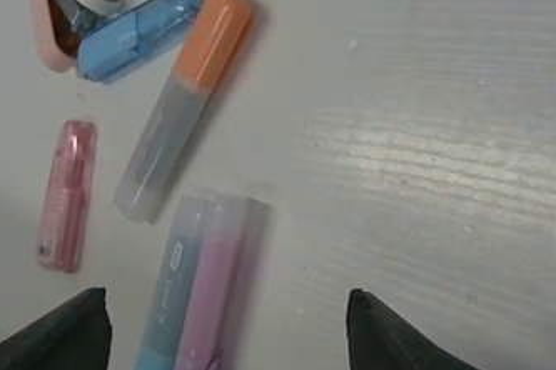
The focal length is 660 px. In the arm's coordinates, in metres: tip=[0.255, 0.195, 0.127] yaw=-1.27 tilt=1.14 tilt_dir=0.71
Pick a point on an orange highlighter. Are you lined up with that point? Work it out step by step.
Orange highlighter: at (221, 25)
Where the gripper would land, going straight down: (439, 304)
Offset right in the picture ≈ -0.085 m
Offset up in the picture ≈ 0.120 m
Picture right, in the arm's axes = (cos(yaw), sin(yaw)) = (cos(-1.27), sin(-1.27)) = (0.296, -0.955)
Picture up, in the arm's axes = (-sin(yaw), cos(yaw)) = (0.955, 0.296)
Move = offset right × picture right + offset up × picture up = -0.085 × (0.296, -0.955) + 0.120 × (0.955, 0.296) = (0.089, 0.117) m
Goal = tip + move = (0.255, 0.195) + (0.089, 0.117) = (0.344, 0.312) m
Length of the move = √(0.089² + 0.117²) = 0.147 m
Lined up (within 0.02 m)? 0.147 ≥ 0.02, so no
